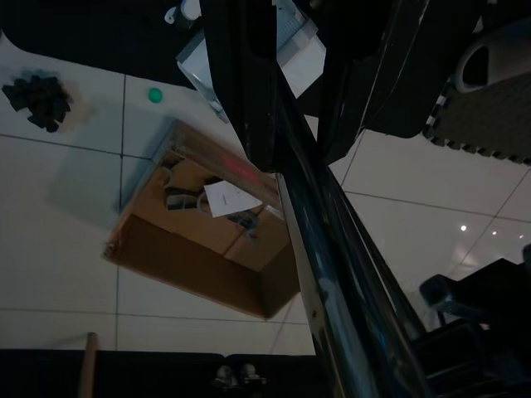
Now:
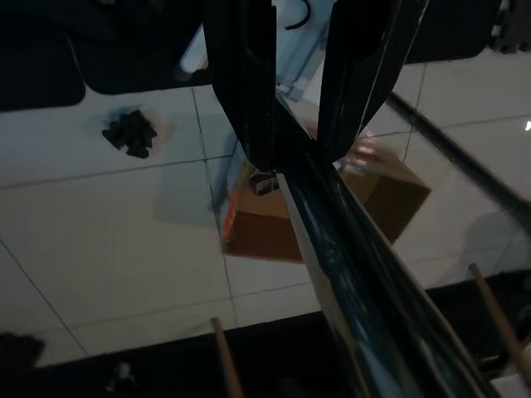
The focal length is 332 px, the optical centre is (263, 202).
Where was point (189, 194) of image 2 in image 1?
[94, 186]
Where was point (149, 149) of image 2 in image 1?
[59, 124]
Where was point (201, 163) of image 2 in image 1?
[116, 158]
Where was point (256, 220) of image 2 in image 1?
[161, 235]
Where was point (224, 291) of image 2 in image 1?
[109, 305]
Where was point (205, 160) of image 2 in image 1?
[121, 155]
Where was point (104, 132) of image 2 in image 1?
[6, 87]
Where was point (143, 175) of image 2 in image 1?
[46, 150]
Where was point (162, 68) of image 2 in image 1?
[95, 44]
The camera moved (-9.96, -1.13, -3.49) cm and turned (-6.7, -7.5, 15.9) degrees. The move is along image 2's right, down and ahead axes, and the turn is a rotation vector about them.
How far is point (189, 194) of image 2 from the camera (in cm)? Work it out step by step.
Same point in image 1: (94, 186)
Lens distortion: small
With the camera's turn undone = (94, 186) rotated by (6.7, 7.5, -15.9) degrees = (141, 188)
Disparity in x = 141 - 189 = -48 px
Pixels from centre = 141 - 263 = -122 px
Depth = (focal length * move right - pixels from centre * move ahead) / disparity = (332 * (-9.96) - (-122) * (-3.49)) / (-48) = (-3306.72 - 425.78) / (-48) = -3732.5 / (-48) = 77.8 cm
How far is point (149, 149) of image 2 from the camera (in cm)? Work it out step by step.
Same point in image 1: (59, 124)
Lens distortion: small
With the camera's turn undone = (59, 124) rotated by (6.7, 7.5, -15.9) degrees = (93, 141)
Disparity in x = 93 - 149 = -56 px
Pixels from centre = 93 - 263 = -170 px
Depth = (focal length * move right - pixels from centre * move ahead) / disparity = (332 * (-9.96) - (-170) * (-3.49)) / (-56) = (-3306.72 - 593.3) / (-56) = -3900.02 / (-56) = 69.6 cm
